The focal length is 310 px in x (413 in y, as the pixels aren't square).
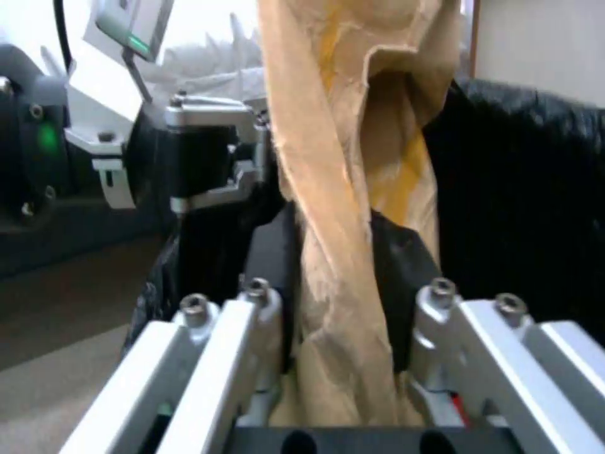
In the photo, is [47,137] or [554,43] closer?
[47,137]

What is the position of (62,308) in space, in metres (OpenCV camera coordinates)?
(-0.515, 0.128, 0.648)

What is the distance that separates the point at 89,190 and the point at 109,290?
625mm

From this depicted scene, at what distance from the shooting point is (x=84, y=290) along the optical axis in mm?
660

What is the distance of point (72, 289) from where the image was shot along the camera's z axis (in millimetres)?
650

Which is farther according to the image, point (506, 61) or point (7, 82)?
point (506, 61)

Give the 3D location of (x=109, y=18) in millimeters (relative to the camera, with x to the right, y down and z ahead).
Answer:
(-91, -74, 141)

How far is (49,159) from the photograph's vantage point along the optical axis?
0.141 meters

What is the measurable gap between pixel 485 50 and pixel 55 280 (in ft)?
3.024

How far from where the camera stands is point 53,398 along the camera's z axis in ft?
1.802

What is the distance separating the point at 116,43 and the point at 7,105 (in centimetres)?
4.9

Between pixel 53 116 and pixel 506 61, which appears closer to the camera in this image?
pixel 53 116

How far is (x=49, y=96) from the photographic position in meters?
0.139

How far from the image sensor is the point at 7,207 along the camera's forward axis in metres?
0.142

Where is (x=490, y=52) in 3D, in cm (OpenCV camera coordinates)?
(34.1, -24.1, 55.2)

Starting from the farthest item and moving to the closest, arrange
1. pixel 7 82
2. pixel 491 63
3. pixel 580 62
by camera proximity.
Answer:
1. pixel 491 63
2. pixel 580 62
3. pixel 7 82

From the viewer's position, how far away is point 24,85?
0.452 feet

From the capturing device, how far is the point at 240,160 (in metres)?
0.170

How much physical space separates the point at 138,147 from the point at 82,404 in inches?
21.90

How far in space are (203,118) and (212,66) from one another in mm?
393

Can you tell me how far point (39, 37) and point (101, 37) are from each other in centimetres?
35.6

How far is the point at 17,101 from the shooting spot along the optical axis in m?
0.134

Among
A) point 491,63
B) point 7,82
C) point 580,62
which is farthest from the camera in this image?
point 491,63
